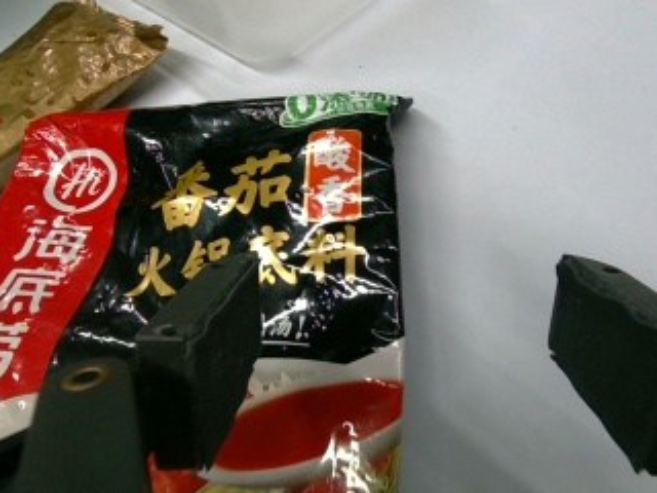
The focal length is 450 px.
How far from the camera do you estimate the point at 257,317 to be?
0.090 metres

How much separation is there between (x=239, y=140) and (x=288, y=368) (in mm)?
81

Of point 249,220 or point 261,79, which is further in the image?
point 261,79

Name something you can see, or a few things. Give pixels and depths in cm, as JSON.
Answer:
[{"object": "red bag", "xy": [183, 255], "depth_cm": 14.1}]

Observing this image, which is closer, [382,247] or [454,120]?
[382,247]

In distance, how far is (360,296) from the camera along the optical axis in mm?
119

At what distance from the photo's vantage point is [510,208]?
6.00 inches

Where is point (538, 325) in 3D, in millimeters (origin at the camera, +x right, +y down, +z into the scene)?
(63, 24, 128)

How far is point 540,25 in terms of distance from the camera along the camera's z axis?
202 mm

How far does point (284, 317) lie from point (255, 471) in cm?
3.9

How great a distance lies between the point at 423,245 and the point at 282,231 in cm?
5.1

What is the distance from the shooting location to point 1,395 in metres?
0.123

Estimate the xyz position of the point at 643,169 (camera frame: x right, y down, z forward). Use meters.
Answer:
(0.111, -0.027, 0.148)

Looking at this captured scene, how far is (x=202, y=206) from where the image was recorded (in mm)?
144

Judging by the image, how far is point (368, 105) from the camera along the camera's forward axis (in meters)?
0.149

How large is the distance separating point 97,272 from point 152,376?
0.317 ft

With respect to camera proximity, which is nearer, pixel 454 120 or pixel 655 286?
pixel 655 286

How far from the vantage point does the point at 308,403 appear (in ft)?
0.350
